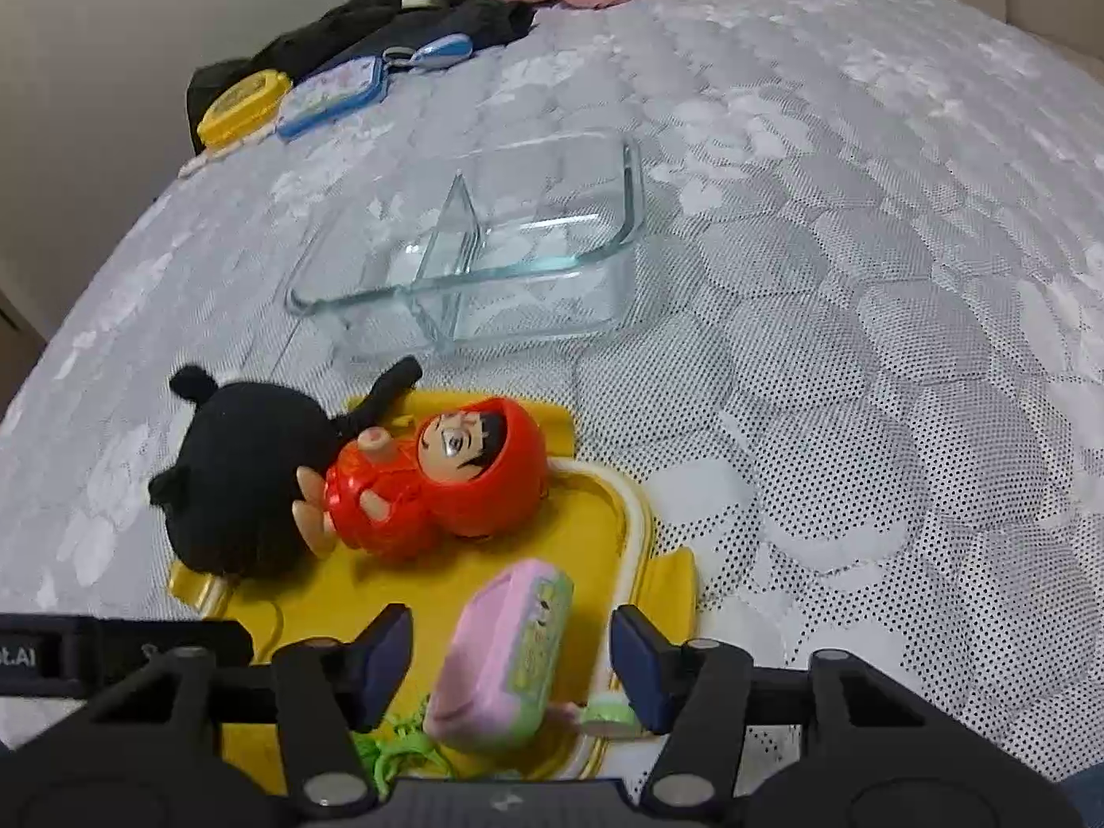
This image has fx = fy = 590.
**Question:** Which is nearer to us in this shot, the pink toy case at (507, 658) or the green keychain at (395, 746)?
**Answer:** the pink toy case

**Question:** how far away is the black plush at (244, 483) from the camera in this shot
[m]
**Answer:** 0.212 m, roughly.

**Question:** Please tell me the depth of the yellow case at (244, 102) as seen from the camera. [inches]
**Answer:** The camera is 26.9 in from the yellow case at (244, 102).

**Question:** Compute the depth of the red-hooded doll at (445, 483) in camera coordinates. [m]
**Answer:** That's 0.200 m.

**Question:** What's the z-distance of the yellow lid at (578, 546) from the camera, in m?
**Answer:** The camera is 0.221 m from the yellow lid at (578, 546).

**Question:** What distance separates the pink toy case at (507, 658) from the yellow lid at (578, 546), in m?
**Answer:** Approximately 0.076 m.

